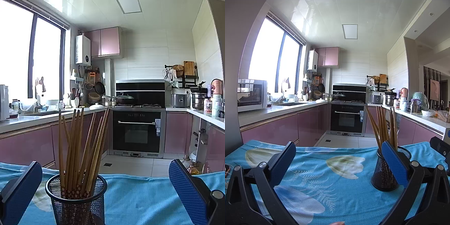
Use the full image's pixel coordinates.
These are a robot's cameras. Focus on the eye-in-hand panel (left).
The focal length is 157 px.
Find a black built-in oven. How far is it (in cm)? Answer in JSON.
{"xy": [135, 131], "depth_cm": 235.1}
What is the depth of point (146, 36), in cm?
256.0
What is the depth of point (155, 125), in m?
2.22
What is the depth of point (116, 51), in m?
2.56
